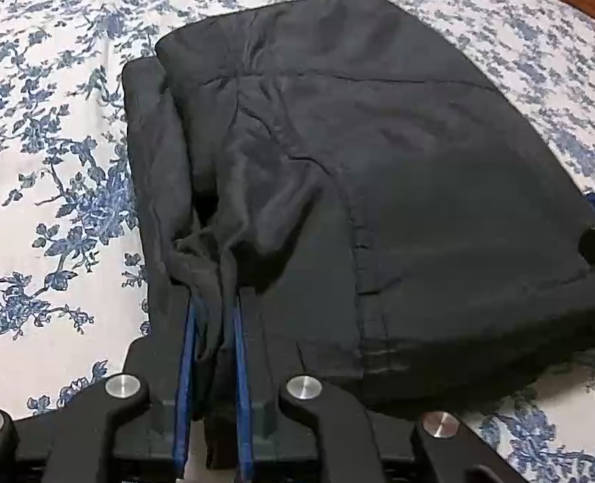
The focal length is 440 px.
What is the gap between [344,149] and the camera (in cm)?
18.1

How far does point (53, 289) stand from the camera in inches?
7.64

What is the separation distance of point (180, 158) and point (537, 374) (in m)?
0.197

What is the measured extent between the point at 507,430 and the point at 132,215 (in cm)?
22.4

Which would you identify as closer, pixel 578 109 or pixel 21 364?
pixel 21 364

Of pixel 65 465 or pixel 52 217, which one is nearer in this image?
pixel 65 465

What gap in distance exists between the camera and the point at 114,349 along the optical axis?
0.174 meters

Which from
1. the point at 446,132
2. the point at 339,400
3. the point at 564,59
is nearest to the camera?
the point at 339,400

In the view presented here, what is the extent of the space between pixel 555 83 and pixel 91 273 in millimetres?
588

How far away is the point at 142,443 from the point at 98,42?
0.447 metres

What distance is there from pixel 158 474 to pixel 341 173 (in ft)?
0.427

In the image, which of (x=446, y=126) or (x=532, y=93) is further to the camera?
(x=532, y=93)

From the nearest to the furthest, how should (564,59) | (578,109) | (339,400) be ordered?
(339,400), (578,109), (564,59)

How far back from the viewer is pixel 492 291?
0.504 feet

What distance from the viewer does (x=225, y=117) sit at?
0.629ft

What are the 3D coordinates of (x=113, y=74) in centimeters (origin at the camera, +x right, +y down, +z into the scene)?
(-16.2, -14.9, 35.3)

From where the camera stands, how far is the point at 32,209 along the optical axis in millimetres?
231

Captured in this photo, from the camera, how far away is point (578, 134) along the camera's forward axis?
415 millimetres

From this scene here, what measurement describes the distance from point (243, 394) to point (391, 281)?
82mm

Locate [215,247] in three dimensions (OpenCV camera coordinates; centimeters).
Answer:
(-2.7, 0.2, 14.5)

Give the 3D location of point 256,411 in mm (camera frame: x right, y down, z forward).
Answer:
(-6, 30, 75)

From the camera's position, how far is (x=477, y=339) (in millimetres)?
142

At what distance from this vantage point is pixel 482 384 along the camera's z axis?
174 millimetres
